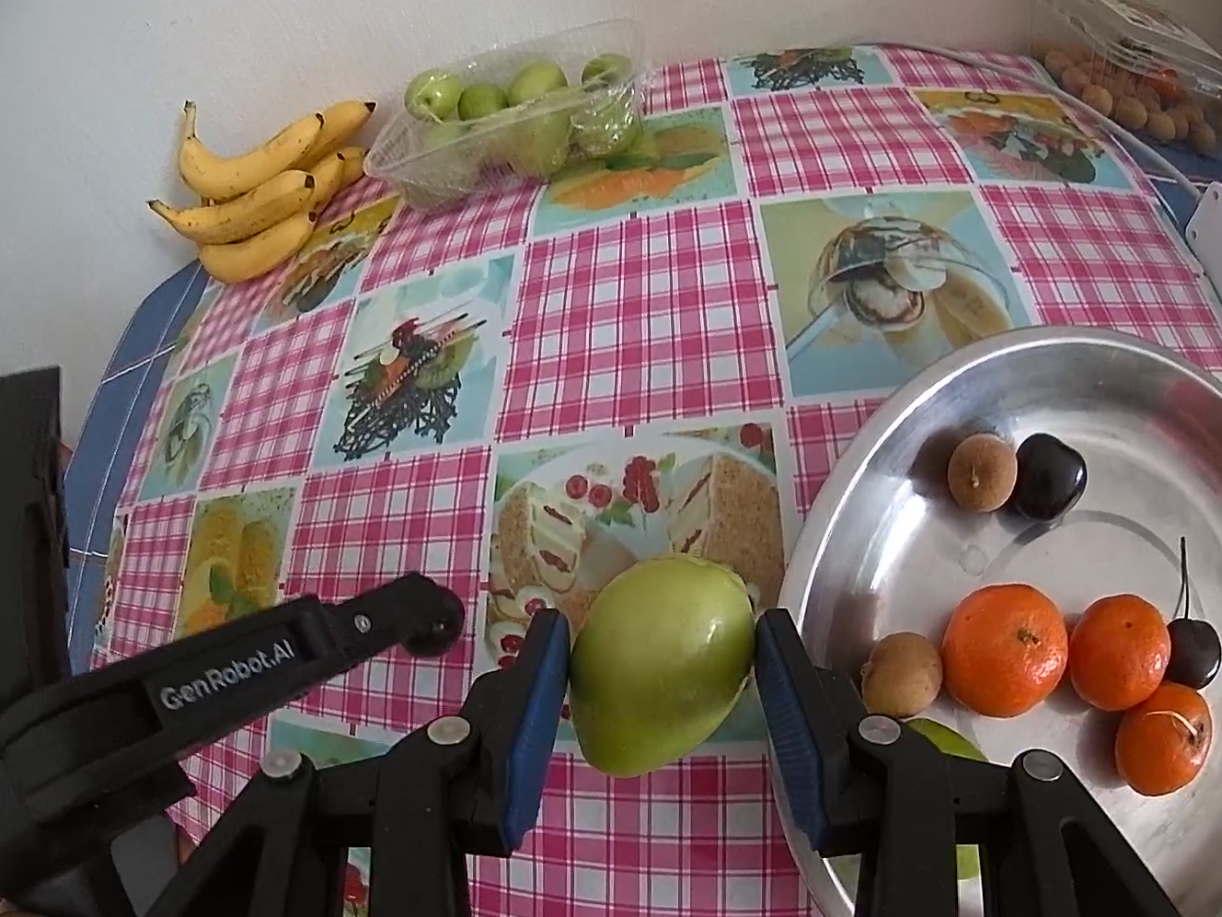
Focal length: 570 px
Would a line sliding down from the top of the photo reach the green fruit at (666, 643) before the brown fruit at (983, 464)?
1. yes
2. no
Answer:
2
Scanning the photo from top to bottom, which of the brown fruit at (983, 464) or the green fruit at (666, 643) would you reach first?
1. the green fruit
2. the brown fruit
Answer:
2
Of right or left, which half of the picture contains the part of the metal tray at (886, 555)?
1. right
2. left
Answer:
1
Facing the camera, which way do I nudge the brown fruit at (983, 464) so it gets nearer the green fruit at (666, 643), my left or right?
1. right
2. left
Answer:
1
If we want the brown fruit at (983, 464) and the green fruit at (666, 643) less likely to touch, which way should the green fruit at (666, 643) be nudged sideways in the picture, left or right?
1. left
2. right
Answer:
1
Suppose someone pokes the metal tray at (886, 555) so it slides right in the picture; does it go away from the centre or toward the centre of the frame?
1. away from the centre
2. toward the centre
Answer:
1
